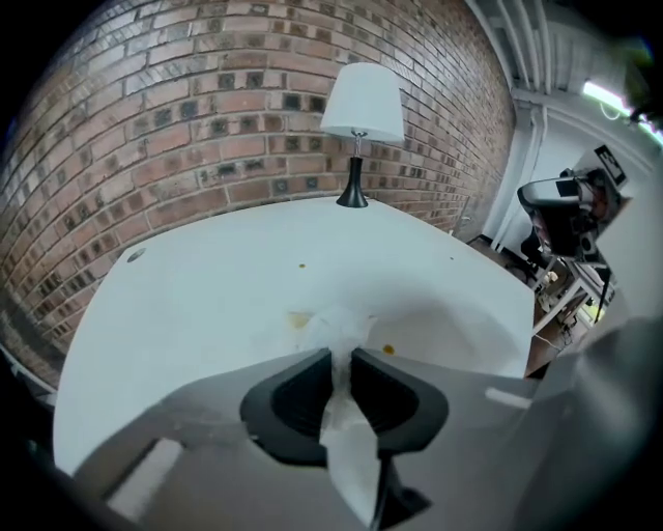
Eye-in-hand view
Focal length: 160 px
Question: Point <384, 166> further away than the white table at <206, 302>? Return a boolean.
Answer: True

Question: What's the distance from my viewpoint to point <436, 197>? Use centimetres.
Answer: 86.3 cm

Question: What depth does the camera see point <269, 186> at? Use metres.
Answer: 0.403 m

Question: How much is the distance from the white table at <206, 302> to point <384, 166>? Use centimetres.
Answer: 70.5 cm

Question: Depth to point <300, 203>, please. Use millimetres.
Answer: 433 mm

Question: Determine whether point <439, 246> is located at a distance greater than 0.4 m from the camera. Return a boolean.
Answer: False

